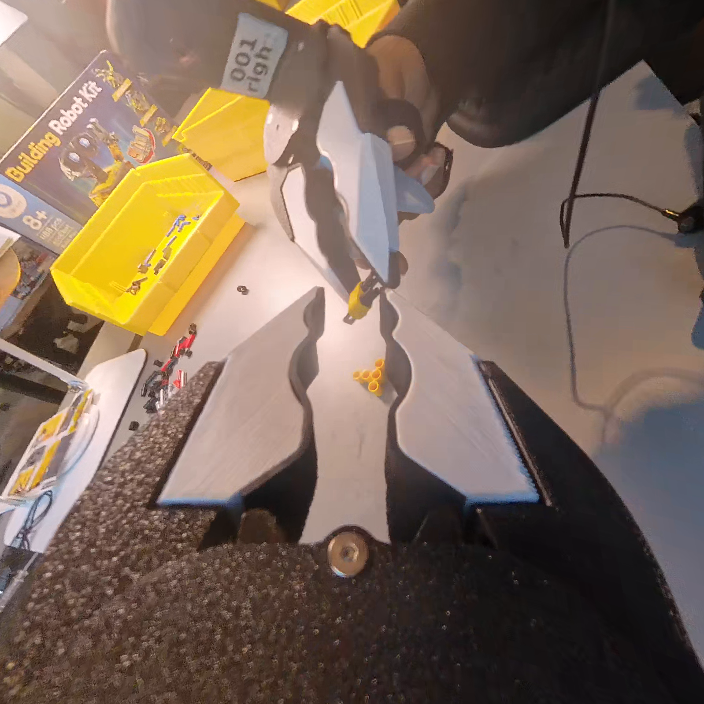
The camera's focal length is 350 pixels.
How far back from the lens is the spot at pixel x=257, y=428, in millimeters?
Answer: 78
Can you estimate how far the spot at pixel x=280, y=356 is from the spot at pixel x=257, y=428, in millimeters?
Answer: 25
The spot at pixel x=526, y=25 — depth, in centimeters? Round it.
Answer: 23
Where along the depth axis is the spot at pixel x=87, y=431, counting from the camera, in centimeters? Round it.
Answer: 43
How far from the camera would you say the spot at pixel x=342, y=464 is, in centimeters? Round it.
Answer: 22
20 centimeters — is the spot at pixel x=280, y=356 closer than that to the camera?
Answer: yes
